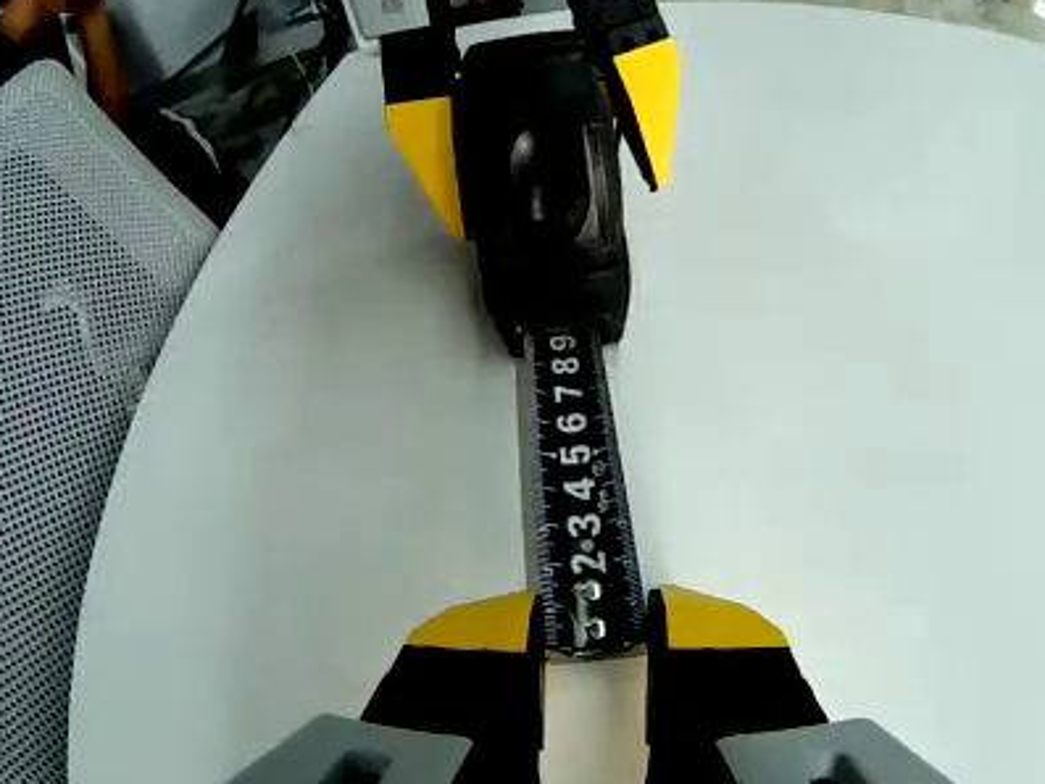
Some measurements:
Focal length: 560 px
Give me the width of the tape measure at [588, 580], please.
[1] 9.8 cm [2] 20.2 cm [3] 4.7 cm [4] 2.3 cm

4

